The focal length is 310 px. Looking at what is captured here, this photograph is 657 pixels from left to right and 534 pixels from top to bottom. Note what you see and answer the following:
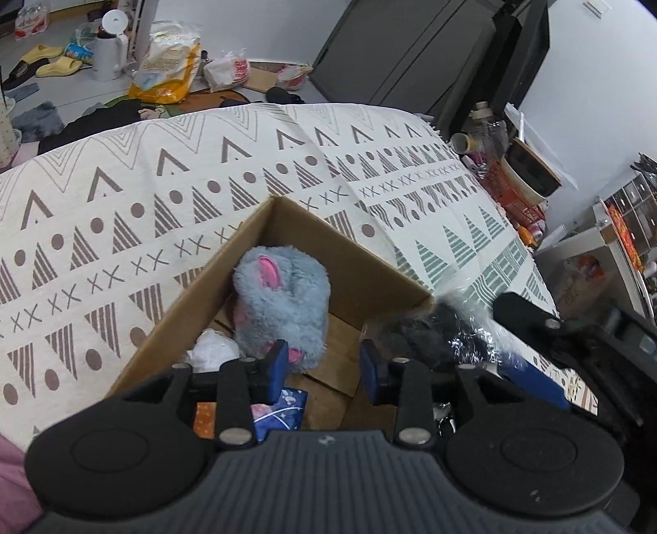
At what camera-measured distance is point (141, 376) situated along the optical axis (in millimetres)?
139

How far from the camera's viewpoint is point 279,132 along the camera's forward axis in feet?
1.281

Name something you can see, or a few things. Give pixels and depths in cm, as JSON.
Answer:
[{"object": "patterned cloth", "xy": [123, 214], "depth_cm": 25.0}, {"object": "cardboard box", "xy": [361, 263], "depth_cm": 23.9}, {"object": "blue plush toy", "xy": [283, 304], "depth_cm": 20.8}]

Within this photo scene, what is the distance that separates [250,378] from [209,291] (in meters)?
0.117

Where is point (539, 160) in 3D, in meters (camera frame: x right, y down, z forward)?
(0.462, -0.244, 0.506)

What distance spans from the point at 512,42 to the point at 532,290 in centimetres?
61.6

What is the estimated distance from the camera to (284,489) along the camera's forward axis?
0.044 m

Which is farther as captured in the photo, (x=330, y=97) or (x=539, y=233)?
(x=330, y=97)

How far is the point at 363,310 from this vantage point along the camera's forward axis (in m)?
0.274

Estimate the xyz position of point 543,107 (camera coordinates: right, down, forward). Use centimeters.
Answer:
(75.1, -57.1, 73.2)

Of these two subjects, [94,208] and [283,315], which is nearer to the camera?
[283,315]

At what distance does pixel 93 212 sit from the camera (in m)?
0.233

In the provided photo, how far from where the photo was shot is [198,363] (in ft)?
0.648

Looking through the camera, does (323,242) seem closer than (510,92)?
Yes

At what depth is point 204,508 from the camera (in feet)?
0.123

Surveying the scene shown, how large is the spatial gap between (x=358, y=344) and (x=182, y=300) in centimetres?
18.0

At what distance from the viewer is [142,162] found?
0.277 metres

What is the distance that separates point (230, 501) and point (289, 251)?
0.211m
